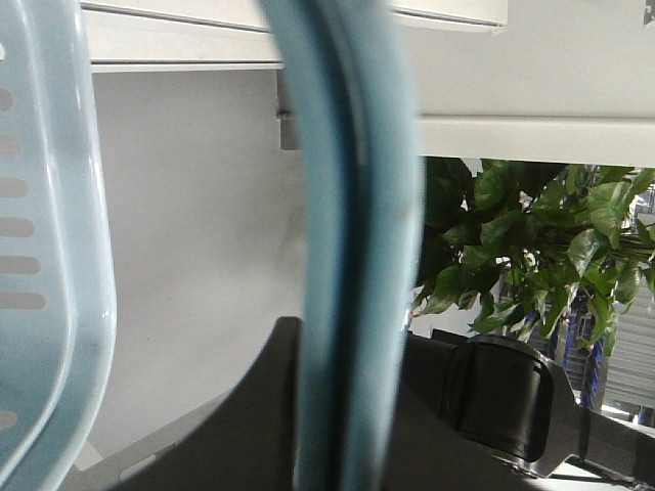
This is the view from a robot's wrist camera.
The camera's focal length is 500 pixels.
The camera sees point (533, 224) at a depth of 55.6 inches.
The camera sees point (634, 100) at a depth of 40.4 inches.
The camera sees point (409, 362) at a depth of 15.5 inches.
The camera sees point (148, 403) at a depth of 46.3 inches.
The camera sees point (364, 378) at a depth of 2.8 inches.
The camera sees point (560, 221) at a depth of 53.6 inches.
